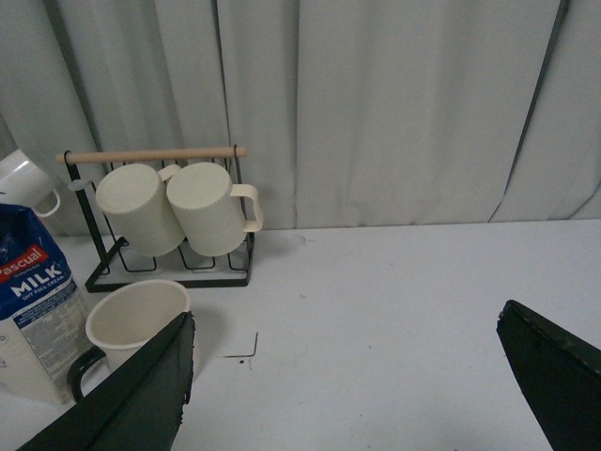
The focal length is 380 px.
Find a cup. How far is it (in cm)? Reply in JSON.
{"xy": [132, 320], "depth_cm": 40.0}
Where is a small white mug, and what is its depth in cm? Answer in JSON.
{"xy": [23, 183], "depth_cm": 48.4}
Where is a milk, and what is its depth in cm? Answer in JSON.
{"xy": [33, 301], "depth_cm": 32.2}
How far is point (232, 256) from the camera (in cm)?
56.9
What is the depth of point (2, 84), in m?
0.479
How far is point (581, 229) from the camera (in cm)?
63.4
